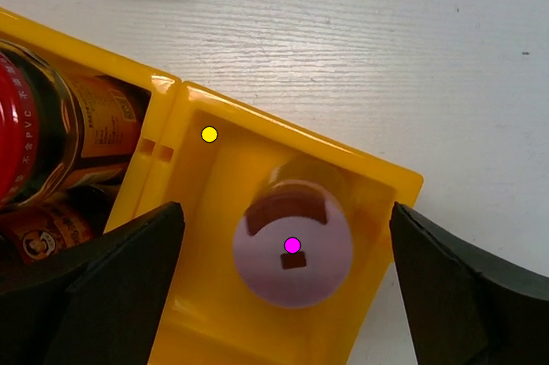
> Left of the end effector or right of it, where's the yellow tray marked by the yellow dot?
Left
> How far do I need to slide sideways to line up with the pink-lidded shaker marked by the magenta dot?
0.3 cm to the right
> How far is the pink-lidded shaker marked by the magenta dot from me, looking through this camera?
14.6 cm
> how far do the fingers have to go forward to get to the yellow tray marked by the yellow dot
6.9 cm
